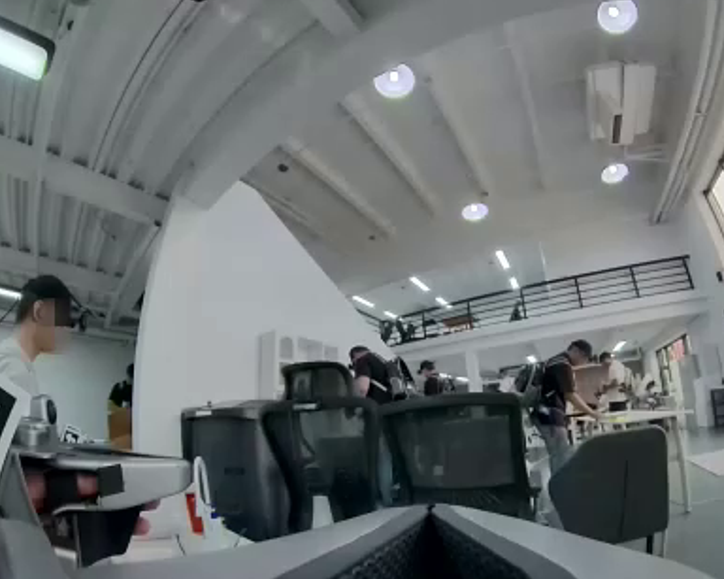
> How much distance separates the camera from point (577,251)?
Roughly 4.730m from the viewpoint.
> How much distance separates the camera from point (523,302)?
Roughly 5.104m from the viewpoint.
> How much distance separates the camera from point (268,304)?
Roughly 2.929m from the viewpoint.
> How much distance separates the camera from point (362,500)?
Roughly 0.919m from the viewpoint.
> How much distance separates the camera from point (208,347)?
Roughly 2.069m from the viewpoint.
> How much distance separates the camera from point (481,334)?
Roughly 5.219m from the viewpoint.
